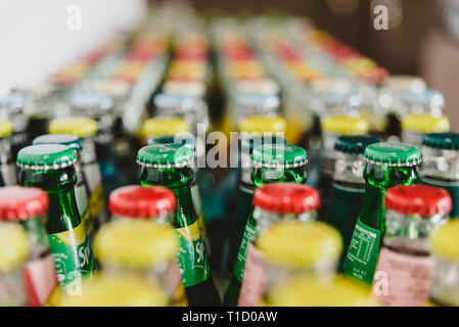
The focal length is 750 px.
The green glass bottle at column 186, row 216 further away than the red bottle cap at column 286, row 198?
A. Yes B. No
A. Yes

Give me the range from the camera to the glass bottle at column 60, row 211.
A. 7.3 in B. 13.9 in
B. 13.9 in

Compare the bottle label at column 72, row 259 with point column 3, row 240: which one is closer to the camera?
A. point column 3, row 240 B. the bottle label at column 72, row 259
A. point column 3, row 240

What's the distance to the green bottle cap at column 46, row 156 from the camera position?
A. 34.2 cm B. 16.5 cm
A. 34.2 cm

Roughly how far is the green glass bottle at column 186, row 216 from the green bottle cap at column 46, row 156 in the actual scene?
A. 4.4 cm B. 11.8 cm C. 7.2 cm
C. 7.2 cm

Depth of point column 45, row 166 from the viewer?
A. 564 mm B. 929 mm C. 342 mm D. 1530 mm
C. 342 mm

